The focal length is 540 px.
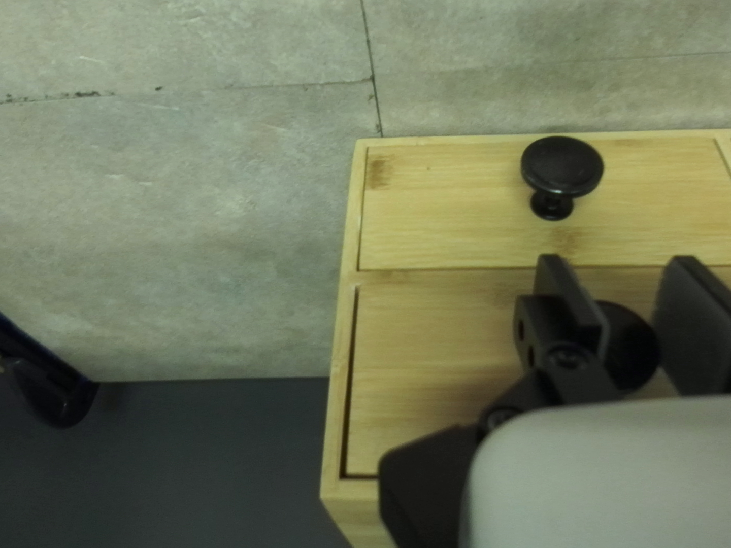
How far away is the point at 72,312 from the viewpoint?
0.42m

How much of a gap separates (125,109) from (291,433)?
0.34 meters

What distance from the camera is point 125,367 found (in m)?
0.50

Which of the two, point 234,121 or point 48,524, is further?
point 48,524

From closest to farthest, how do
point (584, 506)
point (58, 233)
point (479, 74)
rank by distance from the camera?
point (584, 506) → point (479, 74) → point (58, 233)

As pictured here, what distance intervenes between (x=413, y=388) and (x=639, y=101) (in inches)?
6.48

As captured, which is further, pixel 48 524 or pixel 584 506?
pixel 48 524

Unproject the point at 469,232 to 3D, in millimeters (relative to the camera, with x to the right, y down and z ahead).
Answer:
(41, -16, 212)

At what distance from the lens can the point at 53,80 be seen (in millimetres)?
245

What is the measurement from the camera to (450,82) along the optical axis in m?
0.23

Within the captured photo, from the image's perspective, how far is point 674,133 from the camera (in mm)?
239

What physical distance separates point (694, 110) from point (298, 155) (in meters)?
0.18

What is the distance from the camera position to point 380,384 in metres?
0.18

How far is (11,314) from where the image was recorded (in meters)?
0.42

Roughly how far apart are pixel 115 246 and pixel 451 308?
0.798ft

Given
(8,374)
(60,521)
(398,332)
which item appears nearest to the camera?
(398,332)

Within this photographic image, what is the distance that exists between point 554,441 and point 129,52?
23.0cm

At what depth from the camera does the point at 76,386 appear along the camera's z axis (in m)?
0.51

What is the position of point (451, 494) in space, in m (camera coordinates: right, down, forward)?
(0.015, 0.038, 0.093)

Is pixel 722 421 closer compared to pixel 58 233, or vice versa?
pixel 722 421

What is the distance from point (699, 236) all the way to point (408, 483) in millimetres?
172

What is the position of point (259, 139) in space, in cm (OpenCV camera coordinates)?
(-5.1, -6.5, 26.5)

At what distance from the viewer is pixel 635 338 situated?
0.511 ft
